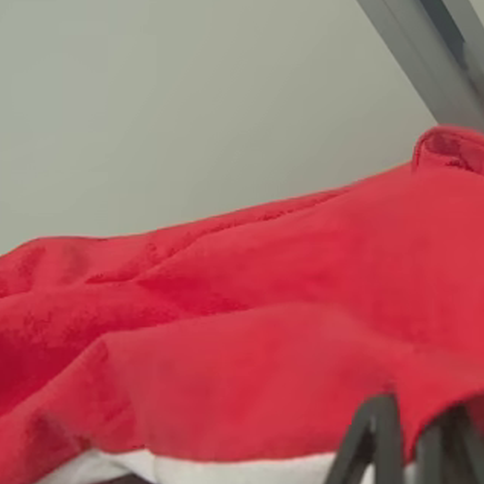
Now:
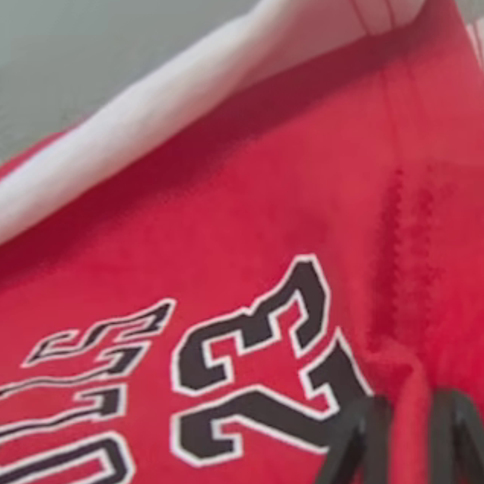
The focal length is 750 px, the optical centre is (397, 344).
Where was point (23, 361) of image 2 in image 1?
out of view
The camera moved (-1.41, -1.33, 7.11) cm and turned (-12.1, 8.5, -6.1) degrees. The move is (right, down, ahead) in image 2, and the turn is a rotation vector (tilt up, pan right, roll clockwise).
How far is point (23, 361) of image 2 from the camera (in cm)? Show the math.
Match in image 1: out of view, so can't triangulate
Estimated depth ≈ 14.5 cm
